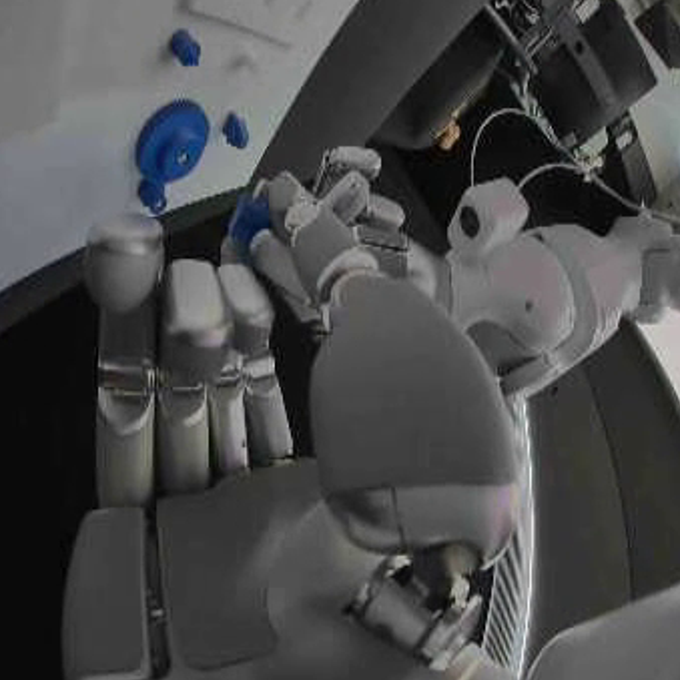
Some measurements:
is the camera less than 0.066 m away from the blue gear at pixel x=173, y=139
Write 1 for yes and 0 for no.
0
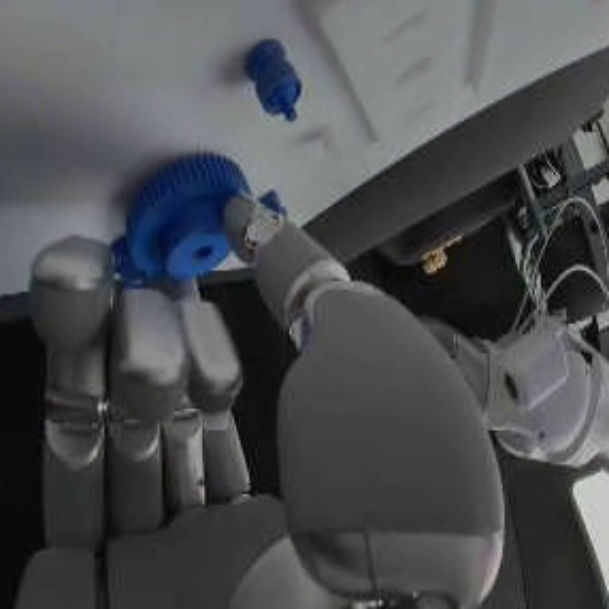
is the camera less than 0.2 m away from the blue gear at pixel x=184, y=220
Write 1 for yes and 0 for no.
1
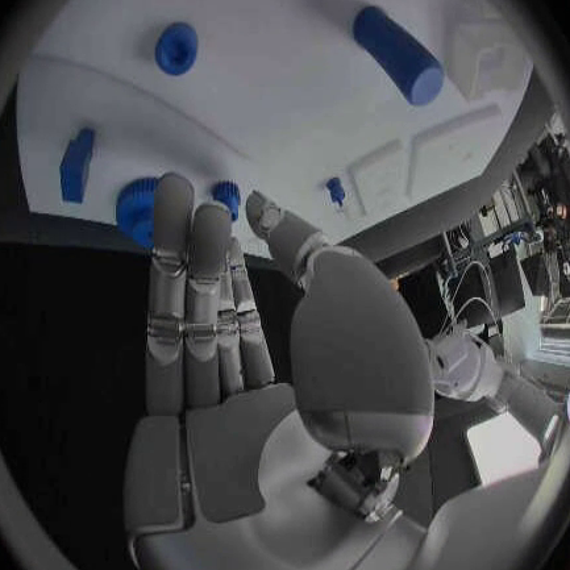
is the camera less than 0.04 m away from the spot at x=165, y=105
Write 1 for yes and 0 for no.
0
